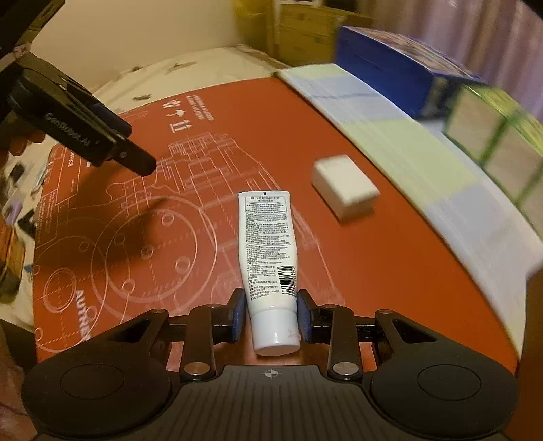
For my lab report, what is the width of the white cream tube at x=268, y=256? Edge to edge, the white cream tube at x=268, y=256 spans 3.2 cm.
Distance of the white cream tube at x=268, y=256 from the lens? Looking through the camera, the white cream tube at x=268, y=256 is about 15.2 cm away.
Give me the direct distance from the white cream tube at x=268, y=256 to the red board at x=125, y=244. The red board at x=125, y=244 lies at a distance from the white cream tube at x=268, y=256 of about 11.5 cm.
